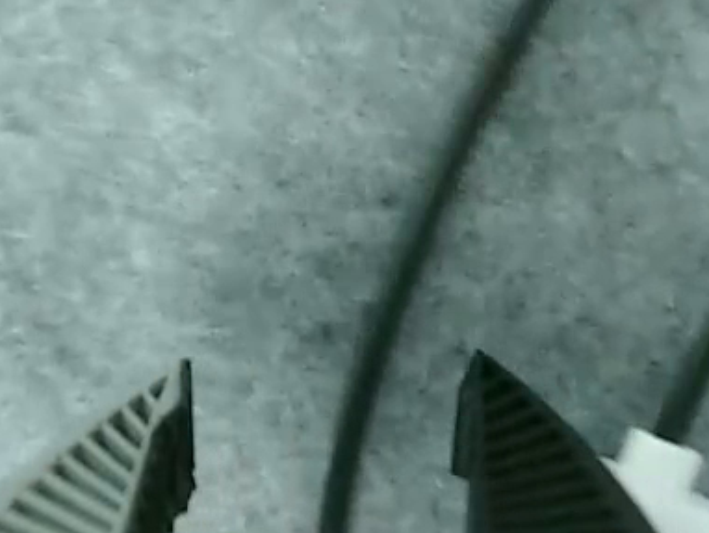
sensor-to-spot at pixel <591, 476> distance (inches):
4.0
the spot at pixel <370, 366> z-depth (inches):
6.0
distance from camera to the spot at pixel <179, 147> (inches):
5.9
